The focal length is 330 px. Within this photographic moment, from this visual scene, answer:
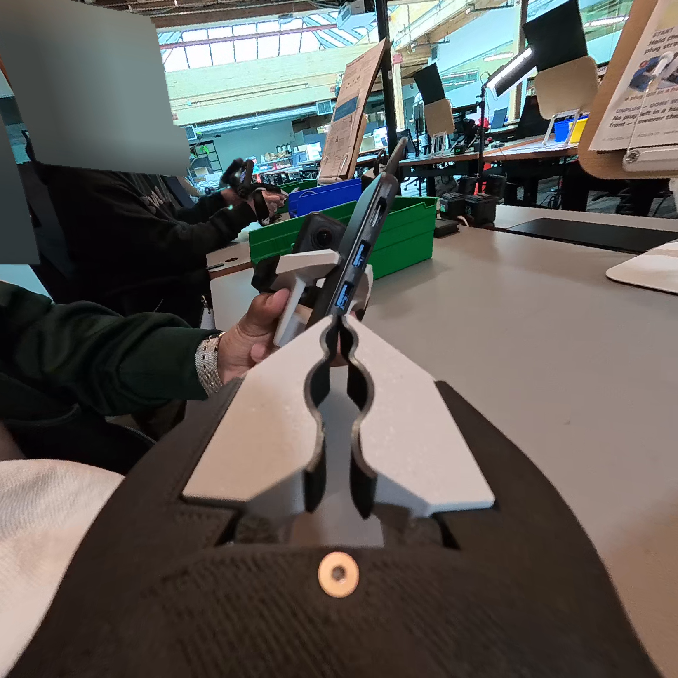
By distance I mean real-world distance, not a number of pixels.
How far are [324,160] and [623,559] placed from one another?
1533 mm

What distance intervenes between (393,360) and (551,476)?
18.1cm

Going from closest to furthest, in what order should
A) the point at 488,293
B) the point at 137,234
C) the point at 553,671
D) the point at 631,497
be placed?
the point at 553,671, the point at 631,497, the point at 488,293, the point at 137,234

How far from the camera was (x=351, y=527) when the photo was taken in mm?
206

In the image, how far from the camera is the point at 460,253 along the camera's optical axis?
0.61 meters

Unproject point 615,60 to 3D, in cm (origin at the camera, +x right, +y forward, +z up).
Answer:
(30.4, 37.0, 30.8)

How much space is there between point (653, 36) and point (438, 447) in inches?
20.34

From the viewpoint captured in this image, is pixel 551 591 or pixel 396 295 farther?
pixel 396 295

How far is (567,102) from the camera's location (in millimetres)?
1699

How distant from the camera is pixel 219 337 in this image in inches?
11.69

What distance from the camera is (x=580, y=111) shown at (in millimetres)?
1681

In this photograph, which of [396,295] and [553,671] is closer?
[553,671]

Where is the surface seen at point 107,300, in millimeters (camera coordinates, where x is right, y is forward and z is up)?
(-682, 986, 116)

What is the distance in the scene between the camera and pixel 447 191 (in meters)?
3.61

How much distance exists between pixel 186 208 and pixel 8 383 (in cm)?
111.4

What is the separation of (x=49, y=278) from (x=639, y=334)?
1.09 m

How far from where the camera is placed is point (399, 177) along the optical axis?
10.438ft

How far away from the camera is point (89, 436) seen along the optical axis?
12.47 inches

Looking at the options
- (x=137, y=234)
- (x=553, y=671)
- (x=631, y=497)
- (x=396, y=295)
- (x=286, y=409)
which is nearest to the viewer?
(x=553, y=671)

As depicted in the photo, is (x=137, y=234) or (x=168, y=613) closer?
(x=168, y=613)

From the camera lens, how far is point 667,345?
29.4 centimetres

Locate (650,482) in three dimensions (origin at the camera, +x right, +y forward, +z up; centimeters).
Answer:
(18.5, 19.5, -8.5)

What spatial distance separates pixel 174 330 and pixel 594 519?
35.6 cm
